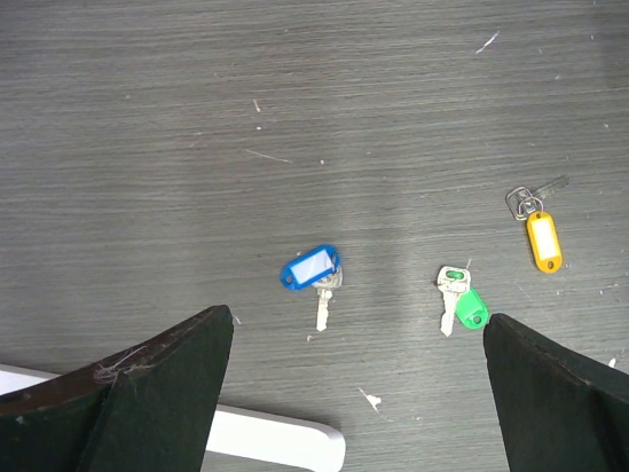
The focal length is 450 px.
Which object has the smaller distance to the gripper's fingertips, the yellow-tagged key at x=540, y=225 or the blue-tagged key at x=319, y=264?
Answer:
the blue-tagged key
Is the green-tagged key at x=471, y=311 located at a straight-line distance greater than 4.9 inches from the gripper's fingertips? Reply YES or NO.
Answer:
YES
